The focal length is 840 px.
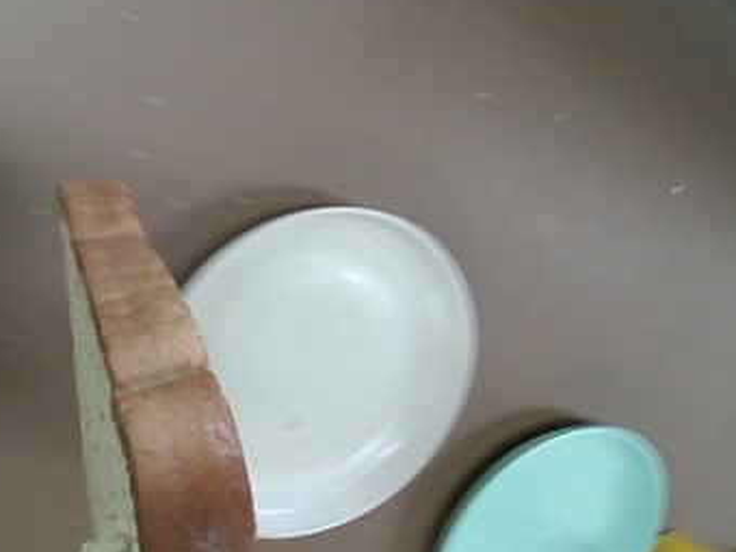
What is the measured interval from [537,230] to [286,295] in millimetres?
178

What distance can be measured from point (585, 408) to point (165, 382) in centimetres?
52.8

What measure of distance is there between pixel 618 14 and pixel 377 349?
0.799ft

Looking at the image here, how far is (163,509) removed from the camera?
0.123 m

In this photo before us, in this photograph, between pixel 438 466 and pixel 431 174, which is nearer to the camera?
pixel 431 174

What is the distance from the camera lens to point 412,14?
1.488ft

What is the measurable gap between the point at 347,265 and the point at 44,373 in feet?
0.572

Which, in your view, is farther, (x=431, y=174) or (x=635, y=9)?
(x=635, y=9)

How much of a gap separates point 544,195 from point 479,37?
11.3 cm

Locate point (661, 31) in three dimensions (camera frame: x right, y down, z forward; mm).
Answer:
(176, -149, 546)

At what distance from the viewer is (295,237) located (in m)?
0.444

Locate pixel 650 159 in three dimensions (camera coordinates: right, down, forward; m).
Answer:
(0.181, -0.075, 0.577)

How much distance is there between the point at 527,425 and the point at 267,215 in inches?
10.38

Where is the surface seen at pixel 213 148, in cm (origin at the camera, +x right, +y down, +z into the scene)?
(-7.9, -6.4, 41.9)

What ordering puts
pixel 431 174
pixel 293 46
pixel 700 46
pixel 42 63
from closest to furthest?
1. pixel 42 63
2. pixel 293 46
3. pixel 431 174
4. pixel 700 46

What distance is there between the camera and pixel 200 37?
39.9 centimetres

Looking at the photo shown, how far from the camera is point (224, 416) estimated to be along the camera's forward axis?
0.443 feet

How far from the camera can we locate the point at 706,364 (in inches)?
26.76

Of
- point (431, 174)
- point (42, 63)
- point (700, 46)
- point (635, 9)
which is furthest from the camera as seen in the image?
point (700, 46)

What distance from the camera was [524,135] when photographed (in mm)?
518

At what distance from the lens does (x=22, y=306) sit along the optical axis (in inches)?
15.46

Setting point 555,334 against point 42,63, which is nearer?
point 42,63

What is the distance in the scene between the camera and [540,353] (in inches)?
23.02
